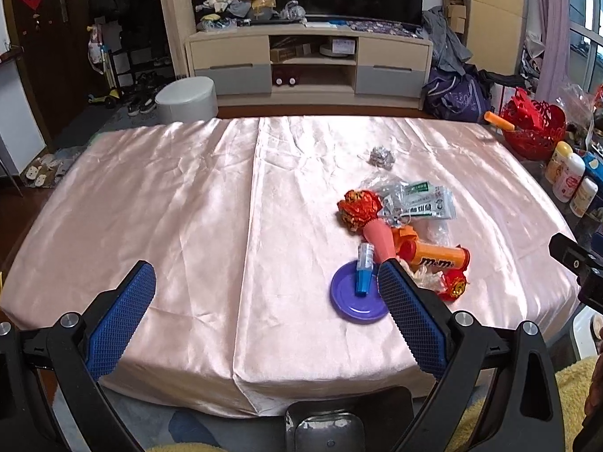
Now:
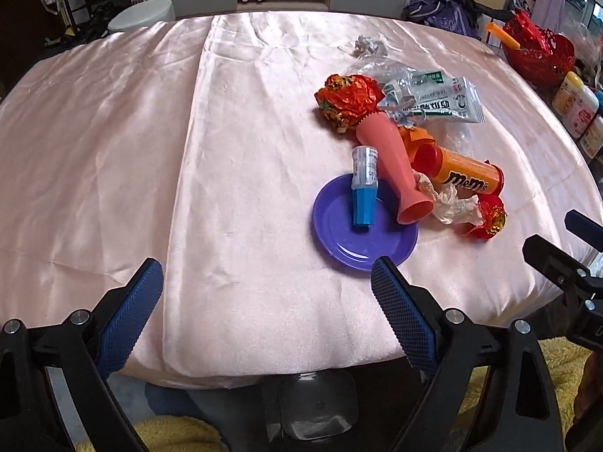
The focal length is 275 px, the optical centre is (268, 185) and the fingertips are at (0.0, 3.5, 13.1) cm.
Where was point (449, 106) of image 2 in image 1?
[430, 208]
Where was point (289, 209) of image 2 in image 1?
[317, 282]
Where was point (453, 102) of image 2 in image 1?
[434, 205]
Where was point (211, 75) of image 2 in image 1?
[262, 180]
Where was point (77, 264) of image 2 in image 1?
[170, 309]
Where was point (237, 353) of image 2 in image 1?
[280, 365]
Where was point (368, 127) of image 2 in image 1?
[370, 228]
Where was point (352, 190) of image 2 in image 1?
[357, 271]
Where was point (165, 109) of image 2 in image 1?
[230, 206]
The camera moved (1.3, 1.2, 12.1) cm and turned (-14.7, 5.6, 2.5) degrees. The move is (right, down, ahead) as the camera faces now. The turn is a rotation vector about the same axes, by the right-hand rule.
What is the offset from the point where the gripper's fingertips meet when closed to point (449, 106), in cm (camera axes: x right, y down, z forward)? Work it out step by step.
In image 1: (430, 208)
Lens distortion: too large to triangulate
Depth by eye: about 20.5 cm
Right of the camera: about 16.6 cm
Down from the camera: about -7.3 cm
Offset = (right, down, depth) - fingertips = (16.6, -7.3, 20.5) - (0.0, 3.5, 13.1) = (16.6, -10.8, 7.4) cm
Between the fingers? no
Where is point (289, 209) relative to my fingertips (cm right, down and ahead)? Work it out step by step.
In image 1: (317, 282)
Lens distortion: small
With the camera's turn undone = (317, 282) rotated by (14.7, -5.6, -2.5) degrees = (290, 206)
Disparity in y = 206 - 209 = -3 px, too small to triangulate
Depth by eye: about 19.7 cm
Right of the camera = (x - centre x) * depth / focal length = (289 - 268) * 19.7 / 275 = 1.5 cm
Down from the camera = (y - centre y) * depth / focal length = (209 - 185) * 19.7 / 275 = 1.7 cm
Offset = (right, down, depth) - fingertips = (1.5, 1.7, 19.7) - (0.0, 3.5, 13.1) = (1.5, -1.8, 6.6) cm
Between the fingers? no
